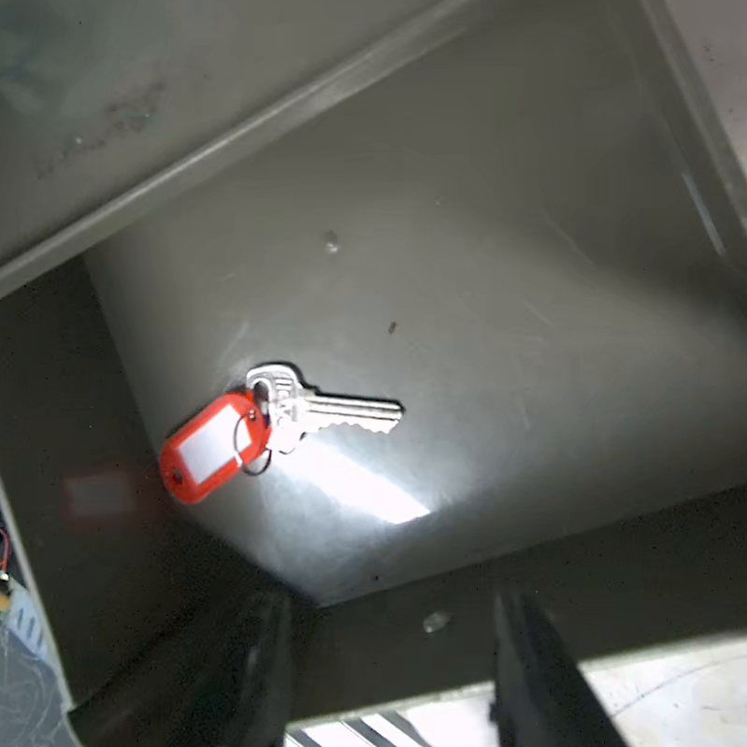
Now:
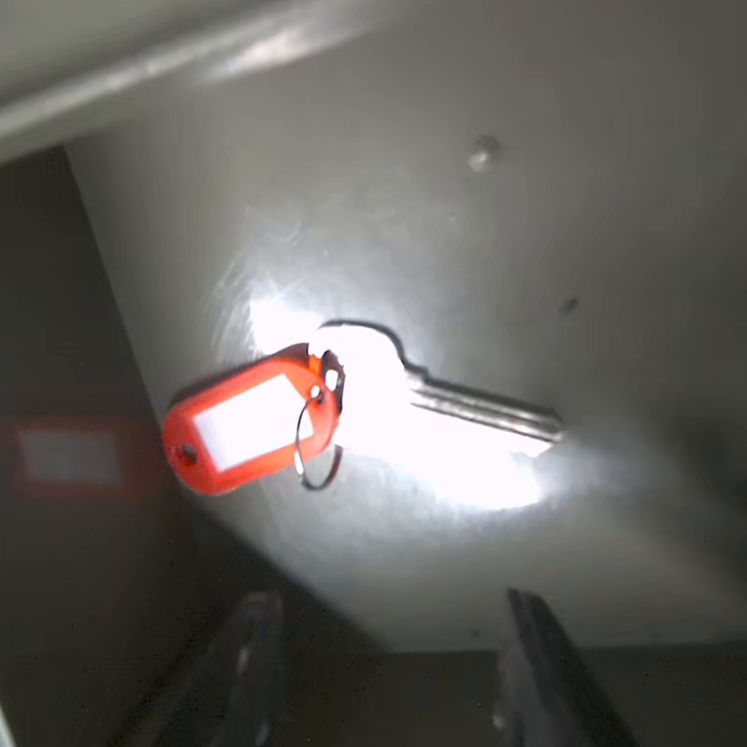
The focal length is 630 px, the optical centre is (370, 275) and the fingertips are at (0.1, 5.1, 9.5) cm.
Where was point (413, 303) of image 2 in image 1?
[303, 343]
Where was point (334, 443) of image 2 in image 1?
[267, 448]
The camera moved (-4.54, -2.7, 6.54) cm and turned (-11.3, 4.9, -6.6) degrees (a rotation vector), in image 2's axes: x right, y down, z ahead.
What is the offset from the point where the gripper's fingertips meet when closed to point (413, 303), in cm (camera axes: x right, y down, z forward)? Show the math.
Same point in image 1: (303, 343)
Lens distortion: small
Without the rotation = (303, 343) rotated by (11.3, -4.9, 6.6) degrees = (248, 207)
Shift in x = 248 − 413 = -165 px
Pixels from centre = 248 − 370 = -122 px
Depth = (focal length × move right − pixels from centre × move ahead) ÷ shift = (630 × (-4.54) − (-122) × 6.54) ÷ (-165) = (-2860.2 − (-797.88)) ÷ (-165) = -2062.32 ÷ (-165) = 12.5 cm
Right of the camera = (x − centre x) × depth ÷ focal length = (413 − 370) × 12.5 ÷ 630 = 0.9 cm
Down from the camera = (y − centre y) × depth ÷ focal length = (303 − 275) × 12.5 ÷ 630 = 0.6 cm
From the fingertips = (right, down, depth) − fingertips = (0.9, 0.6, 12.5) − (0.1, 5.1, 9.5) = (0.8, -4.5, 3.0) cm
Between the fingers? no
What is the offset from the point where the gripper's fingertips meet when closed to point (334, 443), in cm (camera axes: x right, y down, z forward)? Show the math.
Same point in image 1: (267, 448)
Lens distortion: small
Without the rotation = (267, 448) rotated by (11.3, -4.9, 6.6) degrees = (203, 306)
Shift in y = 306 − 443 = -137 px
Pixels from centre = 306 − 275 = 31 px
Depth = (focal length × move down − pixels from centre × move ahead) ÷ shift = (630 × (-2.7) − 31 × 6.54) ÷ (-137) = (-1701 − 202.74) ÷ (-137) = -1903.74 ÷ (-137) = 13.9 cm
Right of the camera ≈ -0.8 cm
Down from the camera ≈ 3.5 cm
From the fingertips = (right, down, depth) − fingertips = (-0.8, 3.5, 13.9) − (0.1, 5.1, 9.5) = (-0.9, -1.6, 4.4) cm
Between the fingers? no
